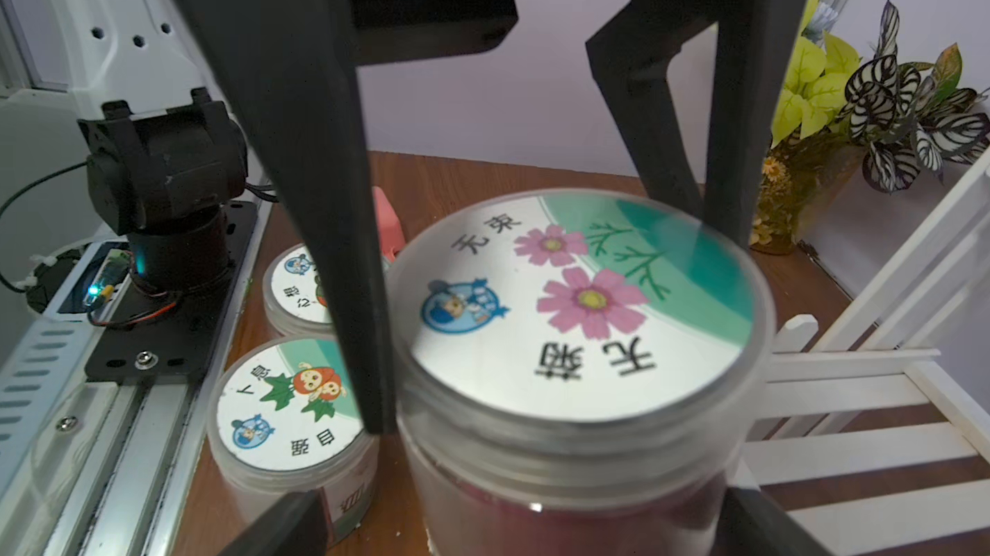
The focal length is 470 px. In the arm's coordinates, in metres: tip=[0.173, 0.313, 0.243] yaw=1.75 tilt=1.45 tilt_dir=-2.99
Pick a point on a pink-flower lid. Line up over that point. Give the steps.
Pink-flower lid: at (581, 296)
Where the gripper would land: (531, 523)
Offset right in the image ≈ 0.003 m
Offset up in the image ≈ 0.027 m
Image right, in the arm's axes = (cos(yaw), sin(yaw)) = (cos(1.75), sin(1.75)) = (-0.178, 0.984)
Image up, in the arm's axes = (-sin(yaw), cos(yaw)) = (-0.984, -0.178)
Move = offset right × image right + offset up × image up = 0.003 × (-0.178, 0.984) + 0.027 × (-0.984, -0.178) = (-0.027, -0.002) m
Target = tip + move = (0.173, 0.313) + (-0.027, -0.002) = (0.146, 0.311) m
Length of the move = √((-0.027)² + (-0.002)²) = 0.027 m
Lined up before the move (within 0.02 m)? 0.027 ≥ 0.02, so no
